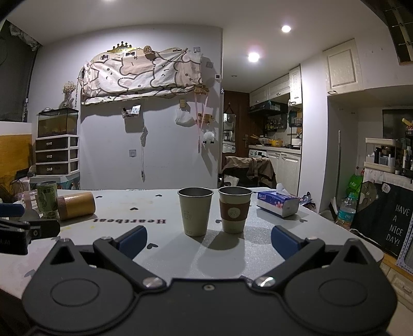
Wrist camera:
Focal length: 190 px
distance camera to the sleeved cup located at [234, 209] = 430 millimetres
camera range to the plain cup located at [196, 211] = 413 millimetres
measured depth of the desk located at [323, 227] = 458 millimetres
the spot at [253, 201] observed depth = 695 millimetres
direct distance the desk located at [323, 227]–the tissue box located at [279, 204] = 151 millimetres
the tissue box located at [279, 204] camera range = 540 millimetres
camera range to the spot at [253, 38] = 1415 millimetres
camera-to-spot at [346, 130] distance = 1562 millimetres
